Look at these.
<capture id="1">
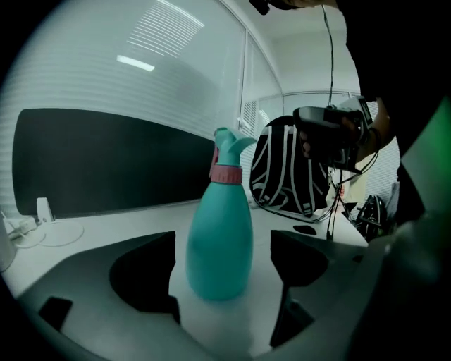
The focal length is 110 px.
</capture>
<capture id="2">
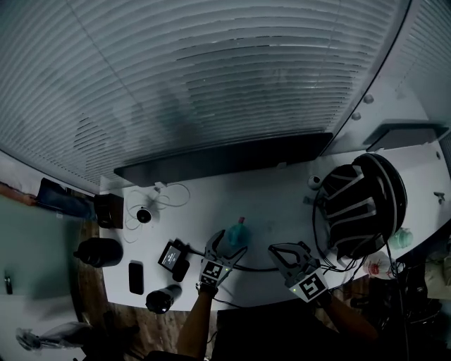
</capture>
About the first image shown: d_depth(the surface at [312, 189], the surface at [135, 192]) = 3.9 inches
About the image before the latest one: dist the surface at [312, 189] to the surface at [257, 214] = 8.8 inches
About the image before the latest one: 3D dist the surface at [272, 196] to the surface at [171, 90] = 22.4 inches
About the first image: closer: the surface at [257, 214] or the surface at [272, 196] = the surface at [257, 214]
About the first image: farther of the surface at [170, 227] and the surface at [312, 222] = the surface at [312, 222]
